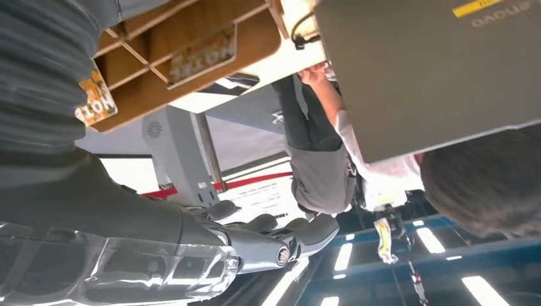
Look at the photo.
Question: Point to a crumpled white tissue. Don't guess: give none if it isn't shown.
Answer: none

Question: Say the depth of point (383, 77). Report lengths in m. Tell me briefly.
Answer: Maybe 0.300m.

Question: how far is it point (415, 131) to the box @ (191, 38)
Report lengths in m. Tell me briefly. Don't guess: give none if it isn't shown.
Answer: approx 0.221m

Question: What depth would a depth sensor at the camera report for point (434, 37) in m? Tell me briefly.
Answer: Somewhere near 0.293m.

